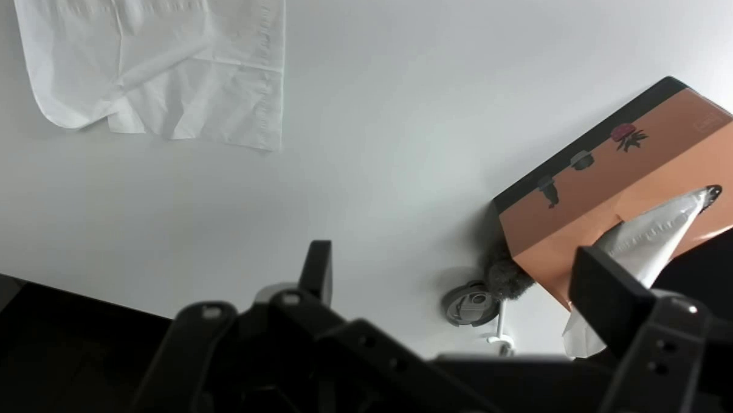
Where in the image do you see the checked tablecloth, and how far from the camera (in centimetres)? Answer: Checked tablecloth not found.
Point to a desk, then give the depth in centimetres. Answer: (374, 170), 58.2 cm
